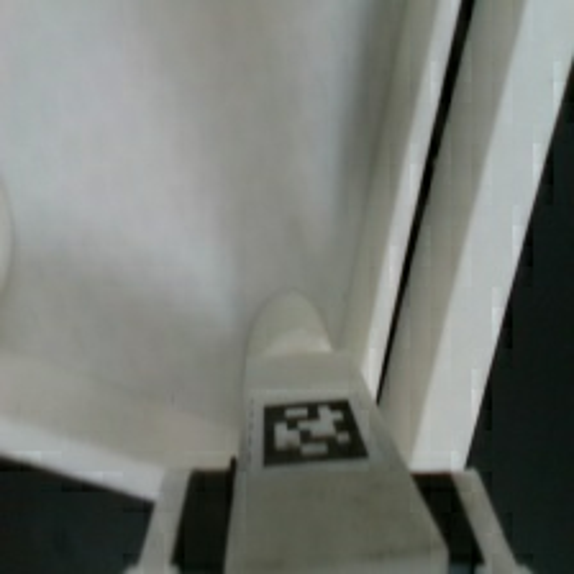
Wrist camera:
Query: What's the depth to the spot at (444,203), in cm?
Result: 14.1 cm
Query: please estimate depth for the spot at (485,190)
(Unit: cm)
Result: 12.9 cm
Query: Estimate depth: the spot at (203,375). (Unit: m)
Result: 0.150 m
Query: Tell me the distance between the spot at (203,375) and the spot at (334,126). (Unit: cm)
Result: 7.0 cm
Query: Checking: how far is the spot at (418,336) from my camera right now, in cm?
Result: 14.5 cm
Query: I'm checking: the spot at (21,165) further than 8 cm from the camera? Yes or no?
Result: yes
